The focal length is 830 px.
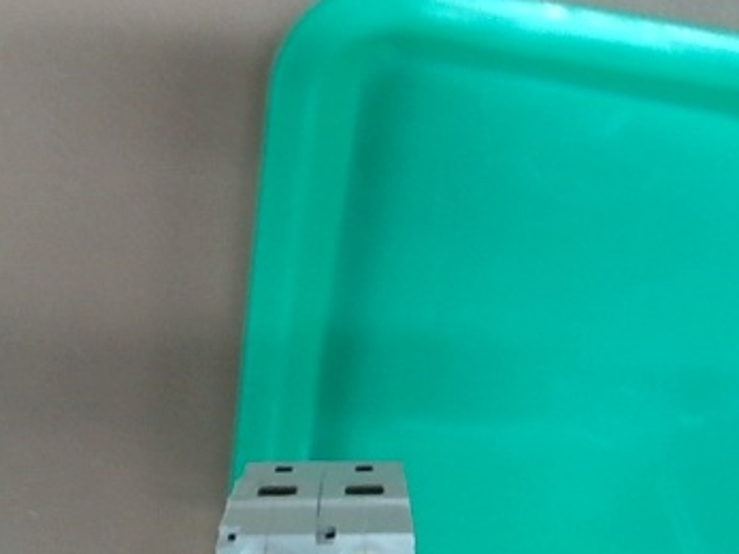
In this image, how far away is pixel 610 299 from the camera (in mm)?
291

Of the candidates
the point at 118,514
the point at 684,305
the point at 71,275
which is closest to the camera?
the point at 684,305

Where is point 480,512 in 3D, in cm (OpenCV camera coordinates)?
(4.5, 9.5, 32.3)

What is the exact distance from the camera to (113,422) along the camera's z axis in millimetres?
328

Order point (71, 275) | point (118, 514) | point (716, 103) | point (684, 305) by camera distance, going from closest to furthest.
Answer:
1. point (716, 103)
2. point (684, 305)
3. point (71, 275)
4. point (118, 514)

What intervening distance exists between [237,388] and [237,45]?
12.5 cm

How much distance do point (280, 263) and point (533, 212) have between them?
8.8 centimetres

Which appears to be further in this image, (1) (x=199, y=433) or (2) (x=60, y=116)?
(1) (x=199, y=433)

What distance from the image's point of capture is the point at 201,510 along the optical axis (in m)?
0.34

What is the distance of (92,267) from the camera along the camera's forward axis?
1.010 feet

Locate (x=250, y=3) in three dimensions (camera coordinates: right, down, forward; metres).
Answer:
(-0.038, -0.087, 0.274)

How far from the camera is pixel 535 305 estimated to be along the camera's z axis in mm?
295

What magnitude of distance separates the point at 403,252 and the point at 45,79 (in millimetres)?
135

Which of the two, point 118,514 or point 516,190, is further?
point 118,514

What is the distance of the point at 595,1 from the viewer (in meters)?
0.27

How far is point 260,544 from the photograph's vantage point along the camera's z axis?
14.7cm

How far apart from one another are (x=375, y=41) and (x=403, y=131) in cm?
3.5

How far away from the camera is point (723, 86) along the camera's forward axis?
0.804 feet

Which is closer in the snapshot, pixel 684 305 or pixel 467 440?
pixel 684 305

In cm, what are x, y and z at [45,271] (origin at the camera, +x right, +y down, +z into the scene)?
(-12.1, -0.2, 31.0)

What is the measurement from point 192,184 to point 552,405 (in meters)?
0.15

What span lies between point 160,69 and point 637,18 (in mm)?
151

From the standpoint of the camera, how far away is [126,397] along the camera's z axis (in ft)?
1.06
